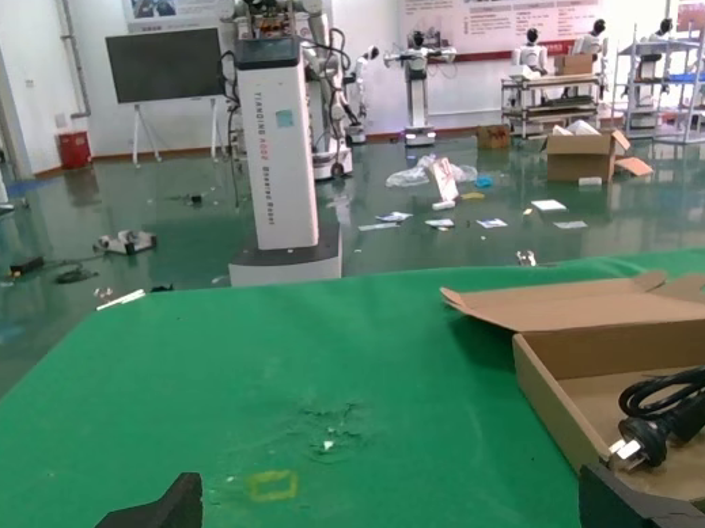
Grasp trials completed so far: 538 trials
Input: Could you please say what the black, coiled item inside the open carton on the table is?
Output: It is a power cable with a plug.
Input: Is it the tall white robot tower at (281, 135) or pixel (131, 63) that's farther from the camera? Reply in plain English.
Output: Of the tall white robot tower at (281, 135) and pixel (131, 63), the one farther from the camera is pixel (131, 63).
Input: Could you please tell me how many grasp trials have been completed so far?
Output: So far, 538 grasp trials have been completed.
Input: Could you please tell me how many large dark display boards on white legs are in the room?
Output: Just one
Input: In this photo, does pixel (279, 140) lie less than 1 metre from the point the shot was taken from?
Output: no
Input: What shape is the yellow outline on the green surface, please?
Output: Roughly a rectangle
